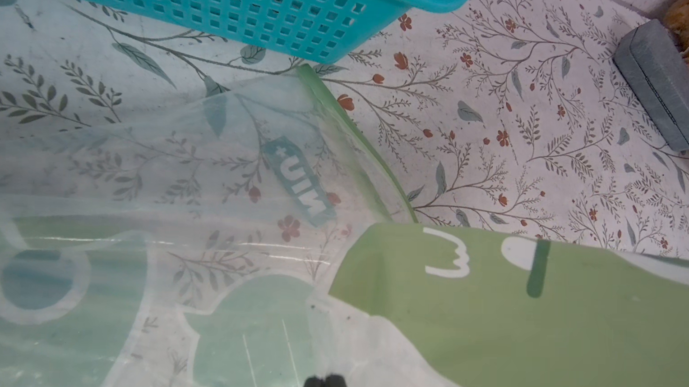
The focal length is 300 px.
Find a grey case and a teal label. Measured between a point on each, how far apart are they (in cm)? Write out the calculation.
Grey case: at (648, 59), depth ≈ 35.6 cm
Teal label: at (293, 171), depth ≈ 21.1 cm
Gap across the image ≈ 42.6 cm
Depth gap = 35.6 − 21.1 = 14.5 cm
Total distance = √(gap across the image² + depth gap²) = √(42.6² + 14.5²) = 45.0 cm
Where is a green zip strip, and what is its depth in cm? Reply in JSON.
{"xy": [308, 75], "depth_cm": 22.6}
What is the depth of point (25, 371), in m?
0.15
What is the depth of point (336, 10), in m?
0.16
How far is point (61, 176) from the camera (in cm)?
16.6
